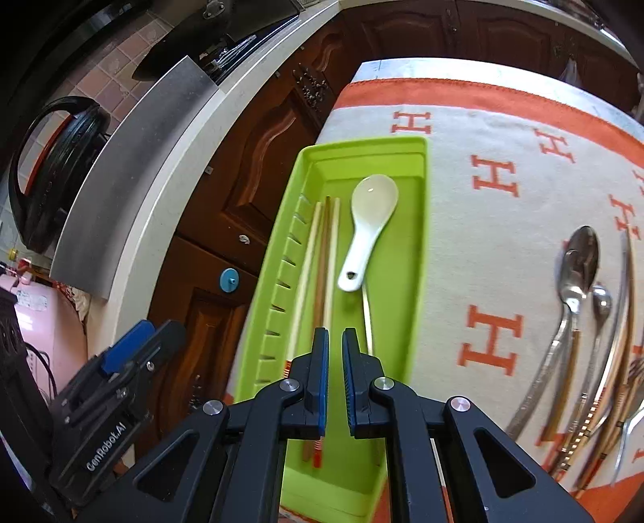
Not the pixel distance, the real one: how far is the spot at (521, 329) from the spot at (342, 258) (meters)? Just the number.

0.158

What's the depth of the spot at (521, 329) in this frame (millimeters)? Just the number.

141

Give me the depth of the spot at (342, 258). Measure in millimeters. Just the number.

211

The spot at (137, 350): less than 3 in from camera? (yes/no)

No

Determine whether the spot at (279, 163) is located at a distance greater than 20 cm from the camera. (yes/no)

Yes

